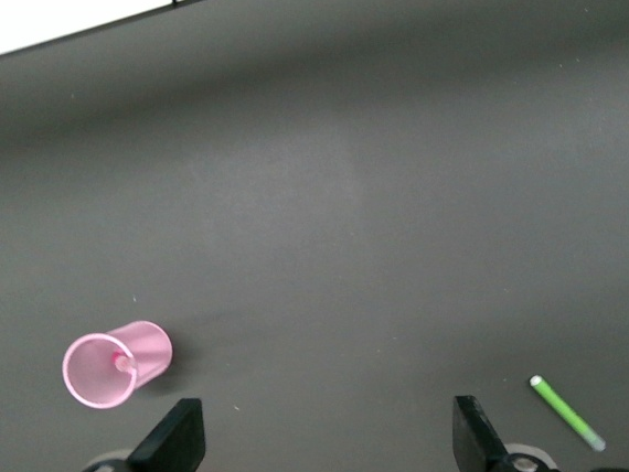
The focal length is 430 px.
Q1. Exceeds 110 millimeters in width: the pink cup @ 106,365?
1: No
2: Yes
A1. 1

